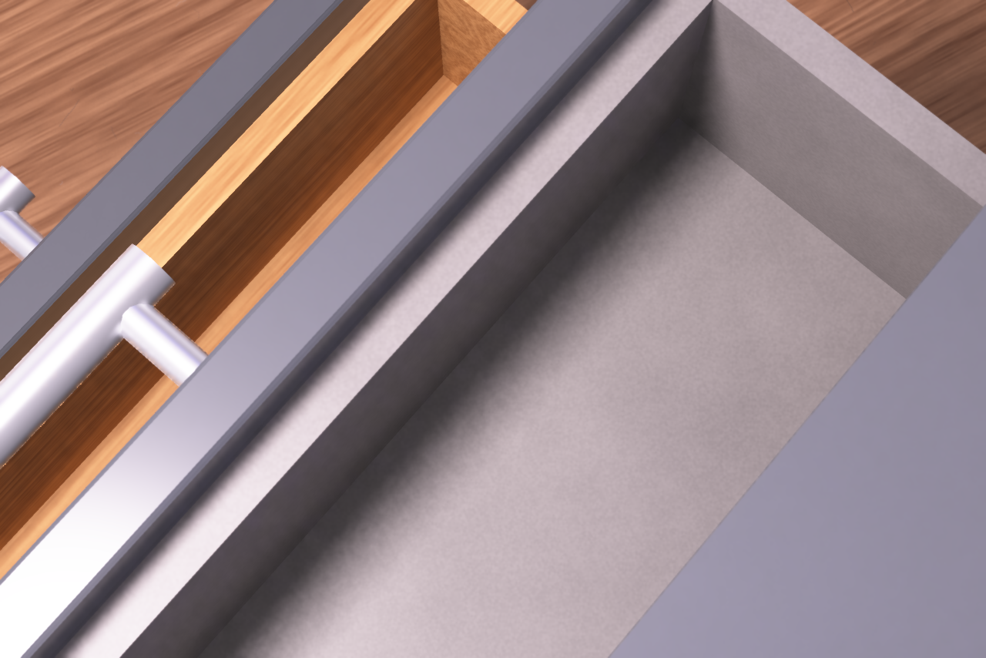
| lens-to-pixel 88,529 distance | 10 in |
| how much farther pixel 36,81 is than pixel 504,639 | 9 in |
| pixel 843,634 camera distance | 10 in |
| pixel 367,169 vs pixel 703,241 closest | pixel 703,241 |
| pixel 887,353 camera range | 10 in |
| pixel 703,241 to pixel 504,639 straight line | 4 in |
